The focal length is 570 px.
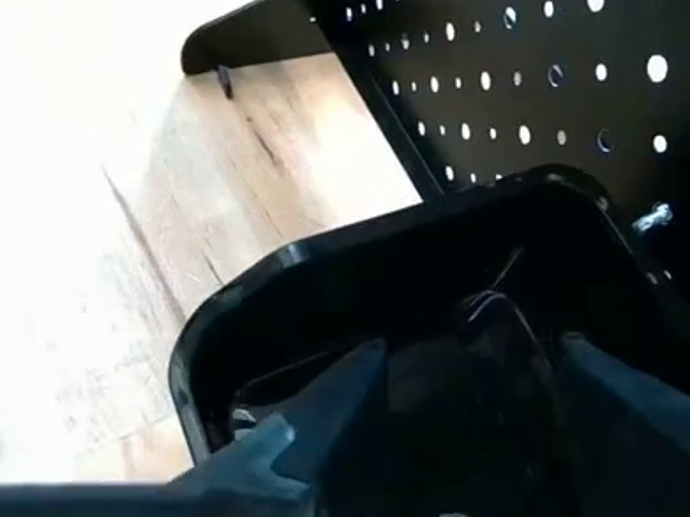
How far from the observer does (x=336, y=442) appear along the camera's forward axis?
0.068 meters

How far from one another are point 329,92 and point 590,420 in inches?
9.63

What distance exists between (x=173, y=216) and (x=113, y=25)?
118 millimetres

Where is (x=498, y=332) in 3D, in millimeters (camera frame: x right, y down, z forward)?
(49, 24, 178)

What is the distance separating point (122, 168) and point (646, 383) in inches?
9.11

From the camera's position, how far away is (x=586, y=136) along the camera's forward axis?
0.506 ft

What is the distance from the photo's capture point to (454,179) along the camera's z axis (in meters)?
0.232

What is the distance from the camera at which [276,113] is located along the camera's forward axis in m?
0.284

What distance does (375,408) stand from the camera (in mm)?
88

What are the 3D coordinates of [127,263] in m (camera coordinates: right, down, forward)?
(-0.082, 0.002, 0.233)

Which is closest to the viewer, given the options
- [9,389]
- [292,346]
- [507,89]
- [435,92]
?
[292,346]

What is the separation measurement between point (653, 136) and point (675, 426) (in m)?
0.093

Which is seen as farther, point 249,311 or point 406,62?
point 406,62

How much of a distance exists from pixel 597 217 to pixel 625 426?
0.081 m

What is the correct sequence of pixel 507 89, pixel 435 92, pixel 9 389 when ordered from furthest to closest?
pixel 435 92
pixel 9 389
pixel 507 89

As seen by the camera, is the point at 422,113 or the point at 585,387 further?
the point at 422,113

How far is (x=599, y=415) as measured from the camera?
0.259 feet

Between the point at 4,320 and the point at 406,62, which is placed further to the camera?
the point at 406,62

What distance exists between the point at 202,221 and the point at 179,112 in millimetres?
62

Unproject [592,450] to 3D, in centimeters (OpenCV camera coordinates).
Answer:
(3.8, 2.9, 8.2)

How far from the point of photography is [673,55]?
0.120 m

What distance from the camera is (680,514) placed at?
0.059 m

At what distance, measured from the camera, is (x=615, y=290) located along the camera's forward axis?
142 millimetres
